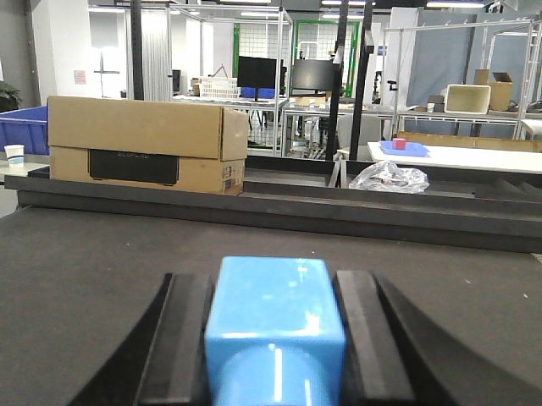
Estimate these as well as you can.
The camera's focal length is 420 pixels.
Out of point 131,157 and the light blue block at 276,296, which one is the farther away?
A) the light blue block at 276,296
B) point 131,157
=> B)
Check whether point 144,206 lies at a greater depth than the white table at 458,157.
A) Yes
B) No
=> B)
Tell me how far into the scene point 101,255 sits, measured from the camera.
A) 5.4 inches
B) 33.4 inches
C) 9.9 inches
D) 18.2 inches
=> B)
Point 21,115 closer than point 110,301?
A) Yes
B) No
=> B)
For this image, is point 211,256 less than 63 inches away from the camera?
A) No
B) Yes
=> B)
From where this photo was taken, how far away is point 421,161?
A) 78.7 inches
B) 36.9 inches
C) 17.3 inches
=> A)
